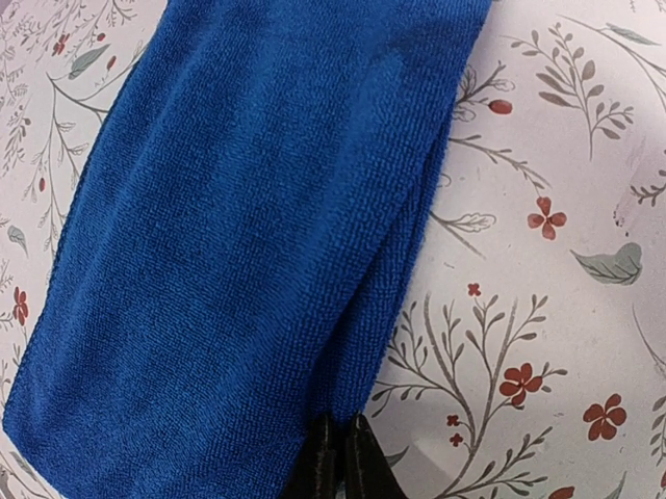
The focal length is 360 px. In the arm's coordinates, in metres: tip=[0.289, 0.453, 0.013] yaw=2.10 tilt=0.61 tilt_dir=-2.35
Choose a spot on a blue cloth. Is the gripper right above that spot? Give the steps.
Blue cloth: at (241, 234)
Spot straight below the gripper: (341, 424)
Offset right in the image ≈ -0.028 m
Offset up in the image ≈ 0.058 m
Image right, in the arm's axes = (cos(yaw), sin(yaw)) = (cos(2.10), sin(2.10)) = (-0.505, 0.863)
Image up, in the arm's axes = (-sin(yaw), cos(yaw)) = (-0.863, -0.505)
Move = offset right × image right + offset up × image up = -0.028 × (-0.505, 0.863) + 0.058 × (-0.863, -0.505) = (-0.036, -0.053) m
New position = tip + move = (0.289, 0.453) + (-0.036, -0.053) = (0.253, 0.400) m
Length of the move = √((-0.036)² + (-0.053)²) = 0.064 m
Lined up (within 0.02 m)? 0.064 ≥ 0.02, so no
